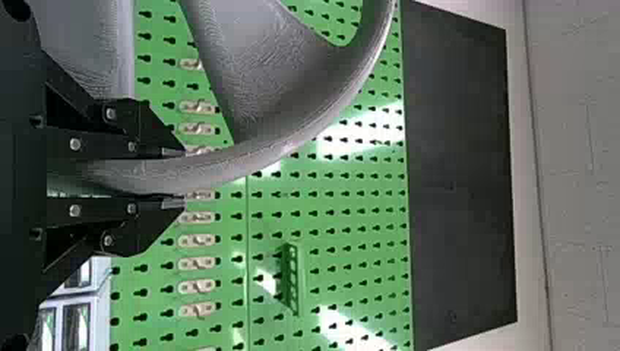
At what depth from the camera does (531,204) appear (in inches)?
51.97

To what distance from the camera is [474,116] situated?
1.193m

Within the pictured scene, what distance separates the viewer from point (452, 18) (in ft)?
3.827

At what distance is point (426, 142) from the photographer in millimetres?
1079

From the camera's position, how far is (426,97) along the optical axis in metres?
1.086

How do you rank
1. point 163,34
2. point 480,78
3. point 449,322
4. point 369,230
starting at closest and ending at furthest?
point 163,34
point 369,230
point 449,322
point 480,78

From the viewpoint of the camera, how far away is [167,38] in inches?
27.46

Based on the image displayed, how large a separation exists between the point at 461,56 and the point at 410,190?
56.9 cm

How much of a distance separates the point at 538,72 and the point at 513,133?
0.312 meters

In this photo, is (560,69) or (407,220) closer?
(407,220)

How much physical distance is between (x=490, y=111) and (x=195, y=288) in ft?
3.978

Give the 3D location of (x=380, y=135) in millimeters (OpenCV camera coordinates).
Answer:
(203, -127, 925)

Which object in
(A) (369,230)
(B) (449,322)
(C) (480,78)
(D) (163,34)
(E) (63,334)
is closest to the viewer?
(E) (63,334)

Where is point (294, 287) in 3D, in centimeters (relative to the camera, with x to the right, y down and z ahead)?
(-3.9, 25.1, 72.6)

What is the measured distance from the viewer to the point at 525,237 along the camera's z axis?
4.227 feet

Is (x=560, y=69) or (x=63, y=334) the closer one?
(x=63, y=334)

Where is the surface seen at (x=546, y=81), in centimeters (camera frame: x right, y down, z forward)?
(99.2, -41.2, 132.0)

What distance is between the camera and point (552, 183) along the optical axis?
1309mm

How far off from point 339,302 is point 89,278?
0.569 metres

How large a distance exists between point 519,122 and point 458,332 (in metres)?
0.885

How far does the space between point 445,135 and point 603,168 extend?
0.630 metres

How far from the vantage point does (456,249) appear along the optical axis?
1114mm

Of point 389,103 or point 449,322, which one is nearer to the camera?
point 389,103
